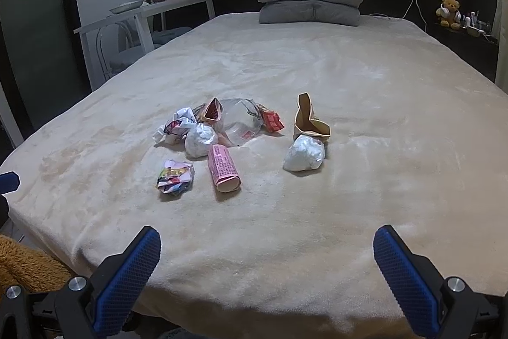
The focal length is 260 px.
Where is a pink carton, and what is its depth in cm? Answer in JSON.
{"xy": [223, 169], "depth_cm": 32.6}
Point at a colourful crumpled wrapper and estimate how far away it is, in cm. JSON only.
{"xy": [175, 176], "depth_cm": 33.9}
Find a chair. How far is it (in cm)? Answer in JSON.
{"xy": [126, 60], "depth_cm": 141.1}
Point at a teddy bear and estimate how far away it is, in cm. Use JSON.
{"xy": [449, 11], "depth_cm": 137.0}
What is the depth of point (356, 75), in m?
0.636
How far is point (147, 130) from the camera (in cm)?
48.1
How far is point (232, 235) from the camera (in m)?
0.297
